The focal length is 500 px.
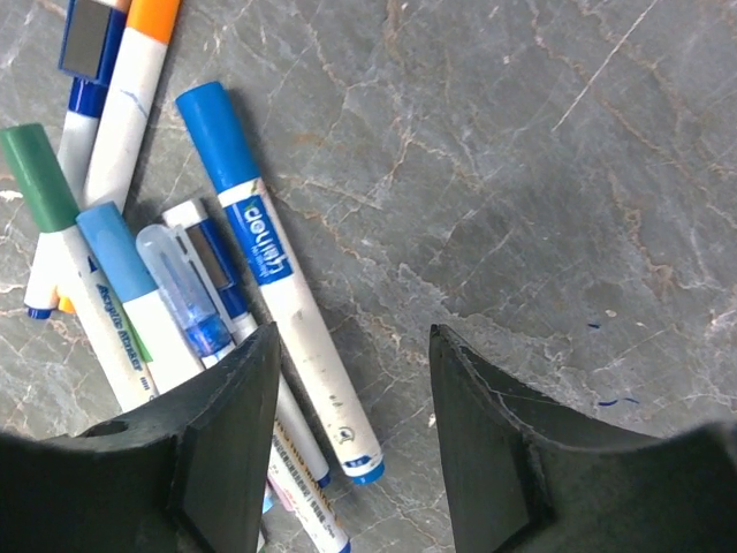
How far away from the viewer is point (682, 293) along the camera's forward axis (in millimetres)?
177

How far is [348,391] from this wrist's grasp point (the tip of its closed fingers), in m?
0.034

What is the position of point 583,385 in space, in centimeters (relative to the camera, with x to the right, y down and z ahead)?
(7.9, 4.0, 18.4)

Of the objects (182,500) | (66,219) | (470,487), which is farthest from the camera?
(66,219)

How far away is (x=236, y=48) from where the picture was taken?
0.156 meters

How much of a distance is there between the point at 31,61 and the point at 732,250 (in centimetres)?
24.2

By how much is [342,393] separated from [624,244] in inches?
4.34

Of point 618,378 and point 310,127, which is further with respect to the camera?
point 618,378

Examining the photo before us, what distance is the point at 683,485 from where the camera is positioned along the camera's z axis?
38mm

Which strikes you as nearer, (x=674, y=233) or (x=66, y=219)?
(x=66, y=219)

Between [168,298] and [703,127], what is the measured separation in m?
0.182

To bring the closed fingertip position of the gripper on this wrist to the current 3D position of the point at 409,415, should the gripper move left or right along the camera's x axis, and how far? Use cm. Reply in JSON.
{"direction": "right", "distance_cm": 1.9}

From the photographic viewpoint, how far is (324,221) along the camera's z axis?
6.65 inches

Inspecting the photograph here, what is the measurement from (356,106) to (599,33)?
8.0 centimetres

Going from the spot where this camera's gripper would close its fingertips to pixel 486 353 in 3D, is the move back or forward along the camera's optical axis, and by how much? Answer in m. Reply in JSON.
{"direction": "forward", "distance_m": 0.031}

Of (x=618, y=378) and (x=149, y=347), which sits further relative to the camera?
(x=618, y=378)

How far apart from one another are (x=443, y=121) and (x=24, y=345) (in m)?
0.168

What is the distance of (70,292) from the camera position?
0.154 m

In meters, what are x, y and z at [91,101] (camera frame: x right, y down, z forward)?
(-0.086, -0.054, 0.151)

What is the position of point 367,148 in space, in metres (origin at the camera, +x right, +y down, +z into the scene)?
(0.000, -0.042, 0.164)

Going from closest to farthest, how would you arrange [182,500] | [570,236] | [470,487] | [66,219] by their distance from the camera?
1. [182,500]
2. [470,487]
3. [66,219]
4. [570,236]

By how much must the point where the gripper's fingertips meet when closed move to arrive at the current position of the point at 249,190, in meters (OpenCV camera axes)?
(-0.033, -0.044, 0.003)

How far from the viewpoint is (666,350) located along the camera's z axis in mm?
182

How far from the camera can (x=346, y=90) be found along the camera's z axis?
0.523 feet

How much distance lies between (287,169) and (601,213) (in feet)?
0.352

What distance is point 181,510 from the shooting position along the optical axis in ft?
0.210

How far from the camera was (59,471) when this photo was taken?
0.044 meters
